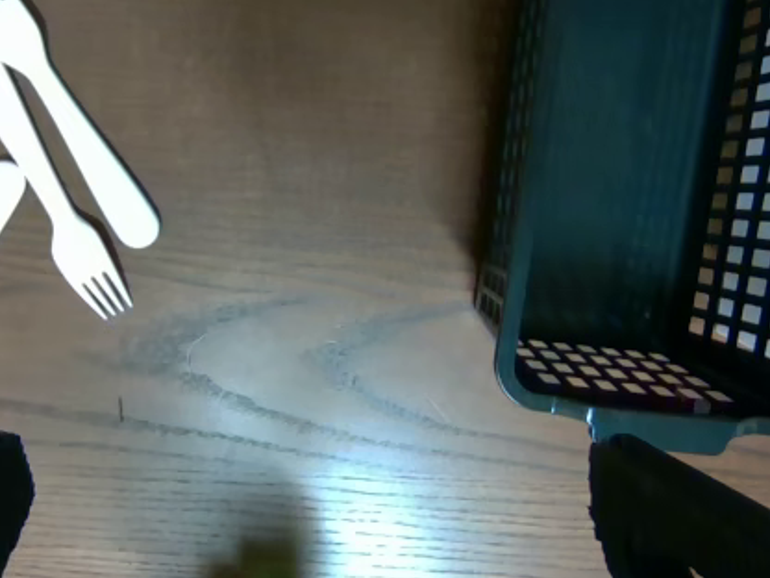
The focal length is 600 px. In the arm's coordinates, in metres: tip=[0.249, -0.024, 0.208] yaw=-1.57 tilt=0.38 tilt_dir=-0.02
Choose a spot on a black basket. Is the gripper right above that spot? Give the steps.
Black basket: at (685, 160)
Where the gripper would land: (296, 284)
Error right in the image ≈ 0.198 m
Error up in the image ≈ 0.067 m
Image right, in the arm's axes = (cos(yaw), sin(yaw)) = (cos(-1.57), sin(-1.57)) = (0.001, -1.000)
Image up, in the arm's axes = (-sin(yaw), cos(yaw)) = (1.000, 0.001)
Move = error right × image right + error up × image up = 0.198 × (0.001, -1.000) + 0.067 × (1.000, 0.001) = (0.067, -0.198) m
Goal = tip + move = (0.249, -0.024) + (0.067, -0.198) = (0.316, -0.222) m
Distance to move = √(0.067² + (-0.198)²) = 0.209 m
Lined up (within 0.02 m)? 0.209 ≥ 0.02, so no
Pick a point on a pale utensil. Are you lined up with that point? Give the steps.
Pale utensil: at (6, 23)
Where the gripper would land: (296, 284)
Error right in the image ≈ -0.148 m
Error up in the image ≈ 0.132 m
Image right, in the arm's axes = (cos(yaw), sin(yaw)) = (cos(-1.57), sin(-1.57)) = (0.001, -1.000)
Image up, in the arm's axes = (-sin(yaw), cos(yaw)) = (1.000, 0.001)
Move = error right × image right + error up × image up = -0.148 × (0.001, -1.000) + 0.132 × (1.000, 0.001) = (0.132, 0.148) m
Goal = tip + move = (0.249, -0.024) + (0.132, 0.148) = (0.381, 0.124) m
Distance to move = √(0.132² + 0.148²) = 0.198 m
Lined up (within 0.02 m)? 0.198 ≥ 0.02, so no
